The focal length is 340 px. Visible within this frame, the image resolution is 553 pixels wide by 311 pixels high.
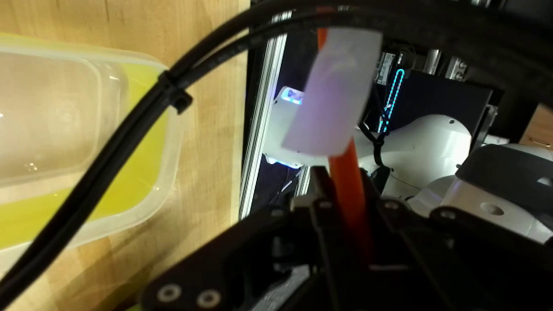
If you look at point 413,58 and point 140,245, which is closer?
point 140,245

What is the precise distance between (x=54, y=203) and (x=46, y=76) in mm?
86

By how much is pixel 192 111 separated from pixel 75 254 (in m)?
0.16

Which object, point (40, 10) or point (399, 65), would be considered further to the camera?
point (399, 65)

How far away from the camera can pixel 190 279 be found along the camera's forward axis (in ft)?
0.29

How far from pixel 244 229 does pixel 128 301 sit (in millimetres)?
312

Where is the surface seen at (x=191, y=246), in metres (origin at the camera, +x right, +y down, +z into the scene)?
(-0.102, 0.109, 0.407)

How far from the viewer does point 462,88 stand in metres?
1.04

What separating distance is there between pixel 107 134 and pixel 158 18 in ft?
0.33

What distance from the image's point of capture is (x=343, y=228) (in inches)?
4.44

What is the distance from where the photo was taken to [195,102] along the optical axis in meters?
0.33

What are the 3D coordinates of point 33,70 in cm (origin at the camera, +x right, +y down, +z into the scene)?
(-15.1, -5.3, 21.3)

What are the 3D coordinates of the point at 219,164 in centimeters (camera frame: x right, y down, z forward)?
(-6.6, 1.0, 39.2)

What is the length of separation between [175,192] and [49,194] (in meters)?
0.12

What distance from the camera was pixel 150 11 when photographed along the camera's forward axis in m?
0.26

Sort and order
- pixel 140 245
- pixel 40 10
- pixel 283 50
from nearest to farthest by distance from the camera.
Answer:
pixel 40 10 < pixel 140 245 < pixel 283 50

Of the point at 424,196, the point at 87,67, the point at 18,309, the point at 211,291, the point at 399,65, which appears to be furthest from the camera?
the point at 399,65

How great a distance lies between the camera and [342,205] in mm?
127

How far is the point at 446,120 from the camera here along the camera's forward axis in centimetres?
59.6

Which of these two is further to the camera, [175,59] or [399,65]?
[399,65]

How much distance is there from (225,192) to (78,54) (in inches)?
10.72

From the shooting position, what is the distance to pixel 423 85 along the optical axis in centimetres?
111.1

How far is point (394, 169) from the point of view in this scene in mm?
635
